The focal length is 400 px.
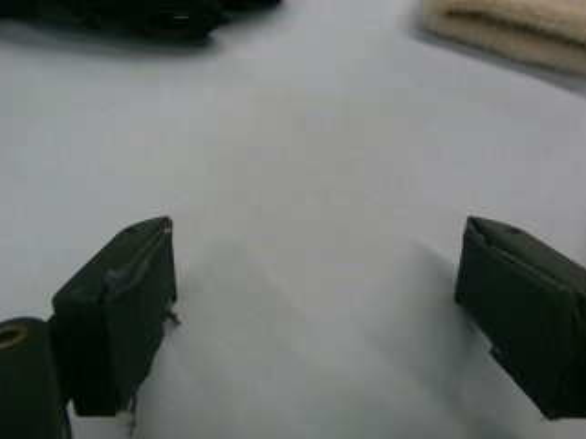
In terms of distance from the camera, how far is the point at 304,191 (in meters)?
0.122

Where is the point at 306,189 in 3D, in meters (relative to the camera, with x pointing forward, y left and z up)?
(0.122, -0.004, 0.009)

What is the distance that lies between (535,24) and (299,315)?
0.417 feet

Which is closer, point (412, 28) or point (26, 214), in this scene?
point (26, 214)

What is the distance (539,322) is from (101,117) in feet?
0.450

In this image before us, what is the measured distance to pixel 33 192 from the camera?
0.120 metres

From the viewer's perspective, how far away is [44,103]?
13.8cm

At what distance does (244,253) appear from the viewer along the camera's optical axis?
112 millimetres

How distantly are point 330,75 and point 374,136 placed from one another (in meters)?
0.031

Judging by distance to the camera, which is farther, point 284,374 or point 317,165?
point 317,165

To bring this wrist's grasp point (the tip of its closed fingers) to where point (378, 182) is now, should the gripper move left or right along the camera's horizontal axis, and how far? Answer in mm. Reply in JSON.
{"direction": "right", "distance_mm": 20}

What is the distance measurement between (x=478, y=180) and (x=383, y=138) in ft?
0.106

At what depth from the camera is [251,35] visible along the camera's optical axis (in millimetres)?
156

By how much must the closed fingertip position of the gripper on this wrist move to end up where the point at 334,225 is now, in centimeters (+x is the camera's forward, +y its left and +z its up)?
(0.4, -0.6, 0.5)

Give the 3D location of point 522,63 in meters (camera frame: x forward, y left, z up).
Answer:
(0.150, -0.086, 0.059)

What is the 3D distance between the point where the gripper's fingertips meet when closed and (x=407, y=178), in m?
0.037

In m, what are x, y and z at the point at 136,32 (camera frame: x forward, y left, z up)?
(0.147, 0.059, 0.070)

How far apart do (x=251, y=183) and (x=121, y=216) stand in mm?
40

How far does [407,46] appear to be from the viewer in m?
0.154

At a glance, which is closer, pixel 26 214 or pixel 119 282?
pixel 119 282

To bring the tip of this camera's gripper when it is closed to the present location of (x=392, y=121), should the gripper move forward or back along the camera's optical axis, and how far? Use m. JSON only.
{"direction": "forward", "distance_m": 0.023}

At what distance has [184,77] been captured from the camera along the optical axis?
5.69 inches

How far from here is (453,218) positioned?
0.118 metres

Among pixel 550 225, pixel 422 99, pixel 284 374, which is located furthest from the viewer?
pixel 422 99

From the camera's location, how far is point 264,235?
0.115 metres

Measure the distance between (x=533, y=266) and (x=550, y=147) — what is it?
0.268 feet

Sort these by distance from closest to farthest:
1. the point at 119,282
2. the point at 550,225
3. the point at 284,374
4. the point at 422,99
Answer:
the point at 119,282 < the point at 284,374 < the point at 550,225 < the point at 422,99
